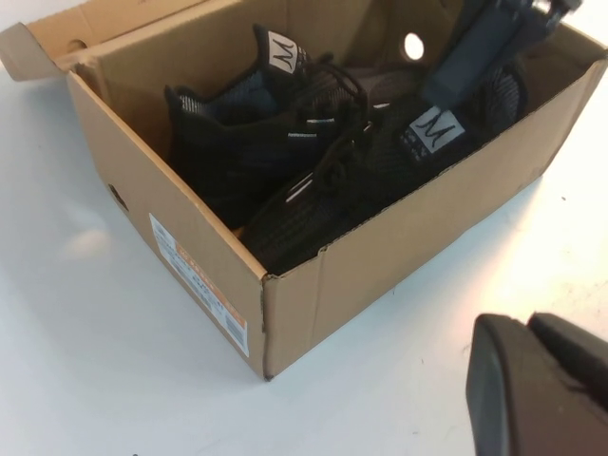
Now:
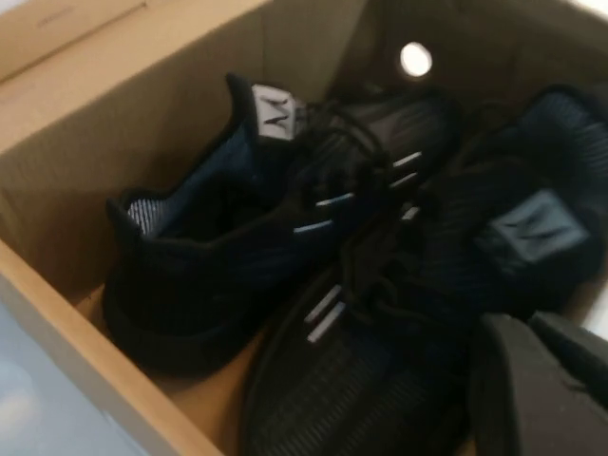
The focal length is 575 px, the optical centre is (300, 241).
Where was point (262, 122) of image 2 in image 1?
[272, 55]
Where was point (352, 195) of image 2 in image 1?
[334, 120]
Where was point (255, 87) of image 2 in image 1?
[269, 33]
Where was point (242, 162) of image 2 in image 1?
[258, 85]
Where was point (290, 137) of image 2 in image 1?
[292, 71]
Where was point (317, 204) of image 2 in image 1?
[307, 121]
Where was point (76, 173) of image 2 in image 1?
[151, 79]
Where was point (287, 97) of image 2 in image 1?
[293, 44]
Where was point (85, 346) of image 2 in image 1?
[141, 148]
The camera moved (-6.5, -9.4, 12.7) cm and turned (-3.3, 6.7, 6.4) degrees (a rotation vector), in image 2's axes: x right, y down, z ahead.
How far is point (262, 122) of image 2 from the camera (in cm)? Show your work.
In image 1: (272, 55)
Lens distortion: small
Without the rotation = (272, 55) rotated by (3.3, -6.7, -6.4) degrees = (179, 23)
Disparity in y = 23 - 122 = -99 px
Pixels from centre = 23 - 241 = -218 px
Depth = (focal length × move down - pixels from centre × move ahead) / disparity = (575 × (-9.4) - (-218) × 12.7) / (-99) = (-5405 - (-2768.6)) / (-99) = -2636.4 / (-99) = 26.6 cm
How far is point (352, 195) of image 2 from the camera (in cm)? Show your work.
In image 1: (334, 120)
Lens distortion: small
Without the rotation = (334, 120) rotated by (3.3, -6.7, -6.4) degrees = (251, 85)
Disparity in y = 85 - 195 = -110 px
Pixels from centre = 85 - 241 = -156 px
Depth = (focal length × move down - pixels from centre × move ahead) / disparity = (575 × (-9.4) - (-156) × 12.7) / (-110) = (-5405 - (-1981.2)) / (-110) = -3423.8 / (-110) = 31.1 cm
